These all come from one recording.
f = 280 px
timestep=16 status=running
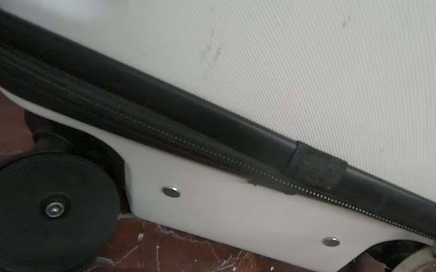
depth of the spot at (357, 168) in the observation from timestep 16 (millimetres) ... 108
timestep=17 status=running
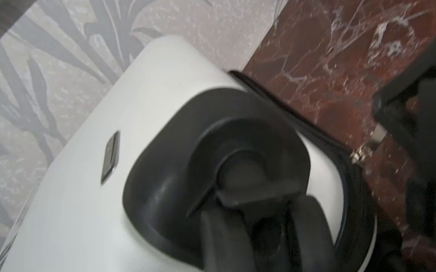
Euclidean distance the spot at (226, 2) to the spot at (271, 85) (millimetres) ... 260
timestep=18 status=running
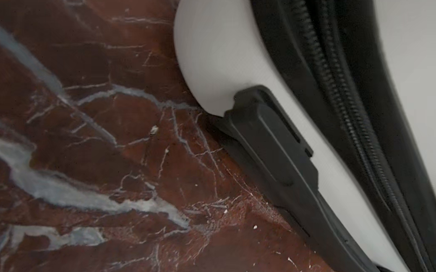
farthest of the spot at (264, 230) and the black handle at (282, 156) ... spot at (264, 230)
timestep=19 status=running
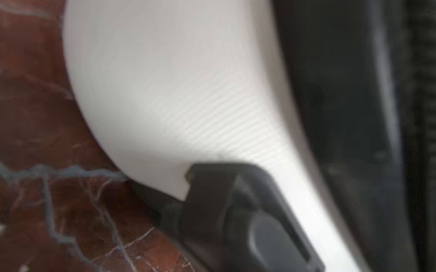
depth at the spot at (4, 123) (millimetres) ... 94
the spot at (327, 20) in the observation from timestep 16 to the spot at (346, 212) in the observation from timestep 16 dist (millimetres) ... 98
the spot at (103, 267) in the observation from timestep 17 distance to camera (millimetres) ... 161
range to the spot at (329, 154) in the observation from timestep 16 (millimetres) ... 108
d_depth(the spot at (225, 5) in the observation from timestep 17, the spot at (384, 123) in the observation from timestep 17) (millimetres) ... 536
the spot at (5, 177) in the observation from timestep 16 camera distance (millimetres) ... 162
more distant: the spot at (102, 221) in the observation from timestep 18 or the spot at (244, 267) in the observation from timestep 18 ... spot at (244, 267) in the observation from timestep 18
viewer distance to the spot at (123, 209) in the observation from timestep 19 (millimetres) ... 117
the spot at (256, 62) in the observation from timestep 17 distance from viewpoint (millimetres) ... 649
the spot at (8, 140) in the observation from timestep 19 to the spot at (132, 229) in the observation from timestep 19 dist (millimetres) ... 49
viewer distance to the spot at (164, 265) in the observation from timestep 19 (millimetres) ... 129
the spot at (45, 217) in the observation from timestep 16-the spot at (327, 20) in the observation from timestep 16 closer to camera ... spot at (327, 20) in the observation from timestep 16
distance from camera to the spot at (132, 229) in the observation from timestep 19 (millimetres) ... 120
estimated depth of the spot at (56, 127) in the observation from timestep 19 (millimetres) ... 103
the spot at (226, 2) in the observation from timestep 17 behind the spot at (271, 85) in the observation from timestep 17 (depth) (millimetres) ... 141
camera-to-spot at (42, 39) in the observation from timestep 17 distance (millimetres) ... 560
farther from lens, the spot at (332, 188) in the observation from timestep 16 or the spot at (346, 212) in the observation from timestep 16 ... spot at (346, 212) in the observation from timestep 16
